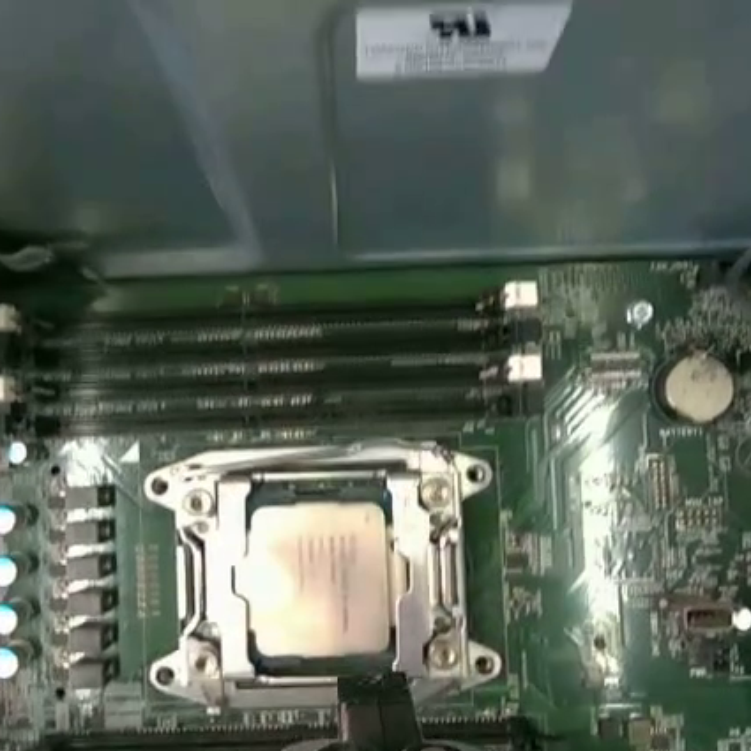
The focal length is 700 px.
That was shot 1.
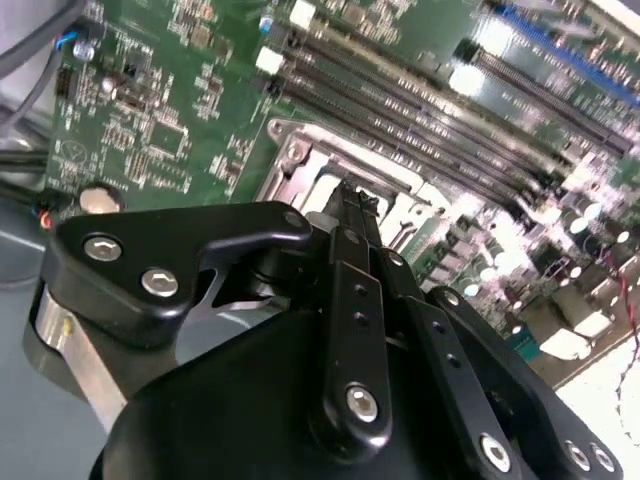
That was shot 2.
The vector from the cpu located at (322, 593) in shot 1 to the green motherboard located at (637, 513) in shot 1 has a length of 9.6 centimetres.
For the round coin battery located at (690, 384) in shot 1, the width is 2.1 centimetres.
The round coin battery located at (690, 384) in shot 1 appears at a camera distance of 20.4 centimetres.
